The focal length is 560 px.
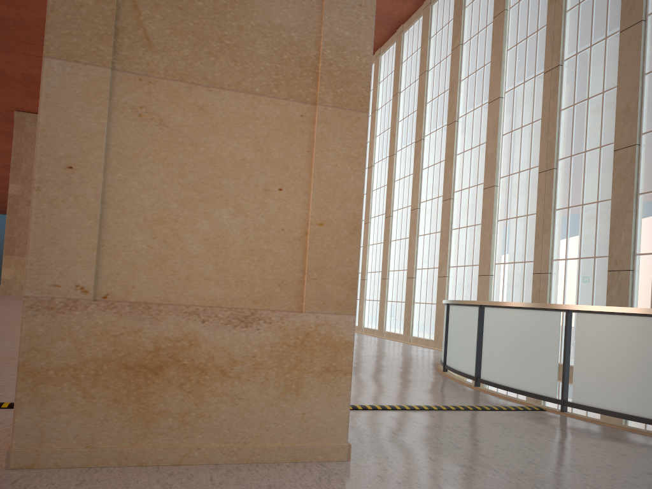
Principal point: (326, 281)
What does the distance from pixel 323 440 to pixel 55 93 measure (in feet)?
13.2

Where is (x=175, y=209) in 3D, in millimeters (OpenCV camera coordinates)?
(-1389, -667, 5198)

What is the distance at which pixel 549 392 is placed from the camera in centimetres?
944

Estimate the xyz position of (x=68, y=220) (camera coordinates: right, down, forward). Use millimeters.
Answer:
(-2238, -529, 4897)

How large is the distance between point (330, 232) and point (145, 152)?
1.89 m

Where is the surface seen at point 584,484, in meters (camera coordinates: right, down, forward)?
(2.46, 1.93, 5.35)

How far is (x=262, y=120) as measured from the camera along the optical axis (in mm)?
5455

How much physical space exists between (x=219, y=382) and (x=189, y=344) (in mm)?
462

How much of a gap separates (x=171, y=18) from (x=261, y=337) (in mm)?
3079

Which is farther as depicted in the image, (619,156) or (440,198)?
(440,198)

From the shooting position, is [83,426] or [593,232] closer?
[83,426]

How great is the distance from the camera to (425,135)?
28.3 meters

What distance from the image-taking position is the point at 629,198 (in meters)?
15.7

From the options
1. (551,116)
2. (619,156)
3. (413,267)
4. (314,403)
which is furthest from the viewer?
(413,267)

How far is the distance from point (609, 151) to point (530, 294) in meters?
5.37

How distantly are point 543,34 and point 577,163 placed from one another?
5466 mm

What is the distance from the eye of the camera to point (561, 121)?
18798 millimetres

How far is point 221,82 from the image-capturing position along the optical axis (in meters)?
5.34

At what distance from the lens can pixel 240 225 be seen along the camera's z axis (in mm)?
5382

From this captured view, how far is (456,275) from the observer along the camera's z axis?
24.4m

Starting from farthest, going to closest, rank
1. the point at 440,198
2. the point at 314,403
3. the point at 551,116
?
1. the point at 440,198
2. the point at 551,116
3. the point at 314,403

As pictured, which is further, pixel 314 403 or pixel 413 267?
pixel 413 267

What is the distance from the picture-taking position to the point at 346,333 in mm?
5660
